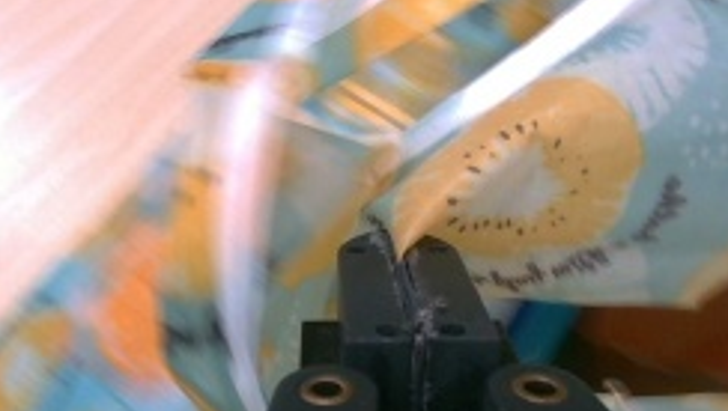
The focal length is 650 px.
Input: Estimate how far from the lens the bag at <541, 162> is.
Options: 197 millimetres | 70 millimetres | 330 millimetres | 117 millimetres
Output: 117 millimetres
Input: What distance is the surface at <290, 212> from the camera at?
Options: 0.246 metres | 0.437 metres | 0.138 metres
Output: 0.138 metres
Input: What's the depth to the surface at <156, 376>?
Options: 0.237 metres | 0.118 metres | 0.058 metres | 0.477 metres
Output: 0.237 metres
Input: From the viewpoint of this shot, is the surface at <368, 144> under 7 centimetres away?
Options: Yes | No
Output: No
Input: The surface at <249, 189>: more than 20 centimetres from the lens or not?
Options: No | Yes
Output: No
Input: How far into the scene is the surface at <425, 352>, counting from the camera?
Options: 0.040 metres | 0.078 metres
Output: 0.078 metres
